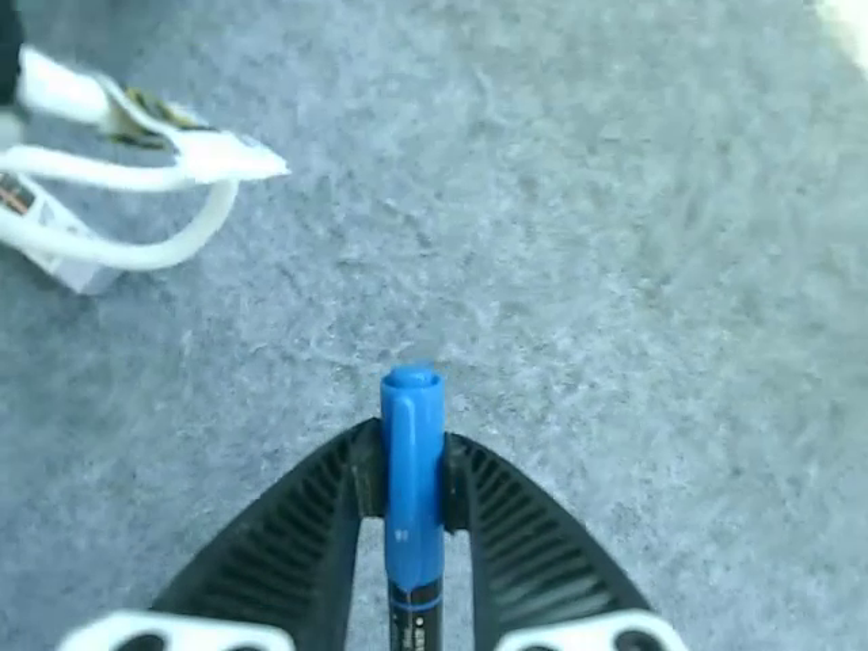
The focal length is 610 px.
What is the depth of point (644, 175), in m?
0.200
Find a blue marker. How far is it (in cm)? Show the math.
Position in the image: (411, 389)
Opposite edges: (387, 508), (441, 508)
Span in the image = 441 - 387 = 54 px
Real span ≈ 1.0 cm
Distance from the camera = focal length * real span / span in the image = 610 * 1.0 / 54 = 11.3 cm
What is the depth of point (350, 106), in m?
0.187
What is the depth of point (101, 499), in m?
0.181
